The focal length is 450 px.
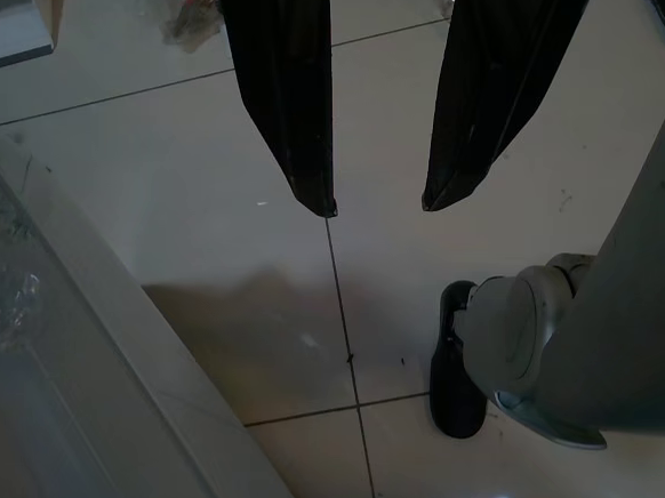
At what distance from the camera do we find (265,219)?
0.662 m

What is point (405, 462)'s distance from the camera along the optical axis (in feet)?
1.866

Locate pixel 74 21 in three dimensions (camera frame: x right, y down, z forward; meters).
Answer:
(-0.446, -0.395, 0.797)

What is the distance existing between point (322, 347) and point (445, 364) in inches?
6.34

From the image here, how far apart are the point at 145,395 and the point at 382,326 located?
43.4 centimetres

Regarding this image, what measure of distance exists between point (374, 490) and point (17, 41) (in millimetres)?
912

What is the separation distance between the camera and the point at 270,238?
65.4 cm

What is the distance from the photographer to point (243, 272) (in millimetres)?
645

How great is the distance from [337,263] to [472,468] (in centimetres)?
31.7

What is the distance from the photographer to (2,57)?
784mm

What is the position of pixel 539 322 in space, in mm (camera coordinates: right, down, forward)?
(106, 38, 228)

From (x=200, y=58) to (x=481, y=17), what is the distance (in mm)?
752

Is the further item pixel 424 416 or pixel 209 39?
pixel 209 39

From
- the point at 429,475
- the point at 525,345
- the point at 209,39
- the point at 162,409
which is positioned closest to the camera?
the point at 162,409

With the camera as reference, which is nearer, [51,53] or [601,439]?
[601,439]

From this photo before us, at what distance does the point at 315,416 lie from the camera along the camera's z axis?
0.588 meters

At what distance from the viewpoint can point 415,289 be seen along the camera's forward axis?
2.028ft

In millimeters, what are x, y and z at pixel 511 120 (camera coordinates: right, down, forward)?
(30, -22, 76)

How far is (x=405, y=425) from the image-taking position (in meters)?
0.580

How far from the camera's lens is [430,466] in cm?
56.3

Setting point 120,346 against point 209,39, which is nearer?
point 120,346

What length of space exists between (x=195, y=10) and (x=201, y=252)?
40.0 cm

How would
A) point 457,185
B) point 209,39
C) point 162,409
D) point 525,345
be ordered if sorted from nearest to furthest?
point 457,185 → point 162,409 → point 525,345 → point 209,39
